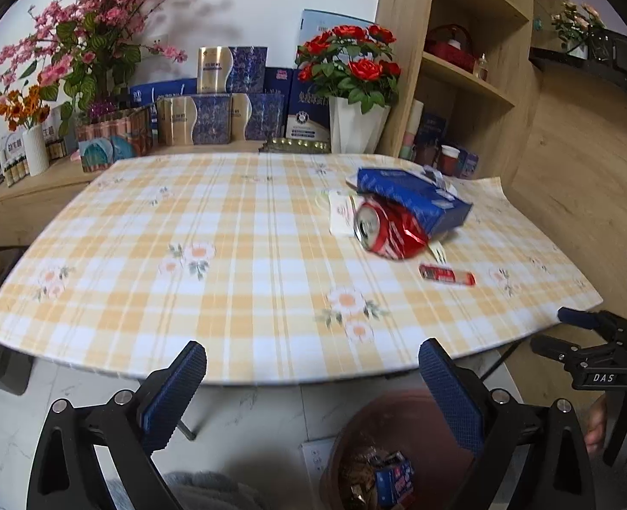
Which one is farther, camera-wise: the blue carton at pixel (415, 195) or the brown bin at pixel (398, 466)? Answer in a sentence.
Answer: Comparing the brown bin at pixel (398, 466) and the blue carton at pixel (415, 195), the more distant object is the brown bin.
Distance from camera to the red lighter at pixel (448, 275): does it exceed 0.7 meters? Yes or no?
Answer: No.
